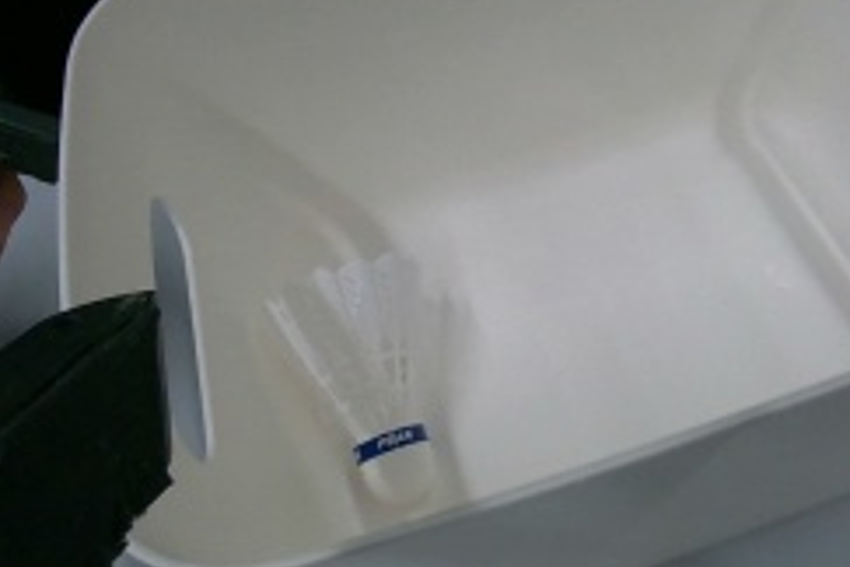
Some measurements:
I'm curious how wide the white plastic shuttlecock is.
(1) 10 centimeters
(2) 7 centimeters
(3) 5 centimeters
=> (3)
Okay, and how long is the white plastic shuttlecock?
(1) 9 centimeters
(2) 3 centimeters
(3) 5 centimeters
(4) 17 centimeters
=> (1)
